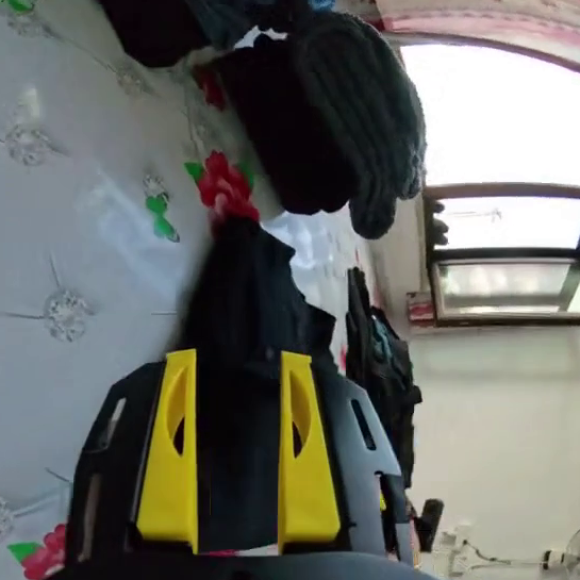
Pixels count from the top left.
Query: What distance is pixel <467, 448> from the camera at in m? Leave out the unit.
Result: 1.96
Query: What distance is pixel <250, 260> from the camera at in m? Leave out the unit.
Result: 0.43
Query: How far from the camera would you say pixel <334, 98> is in m? Leave out the unit.
Result: 0.43
Query: the depth at pixel <503, 485> in m? Leave out the unit.
Result: 1.65
Query: I need the depth offset of pixel <448, 431> relative to pixel <12, 260>, please. (in m) Leave out the unit.
Result: 1.96
Query: Is the gap between the camera and pixel <447, 279> smaller than 1.2 metres? True or false?
Result: False
Query: How far is it from pixel <334, 98> over to pixel <250, 260> in m? Leave out the unit.
Result: 0.29
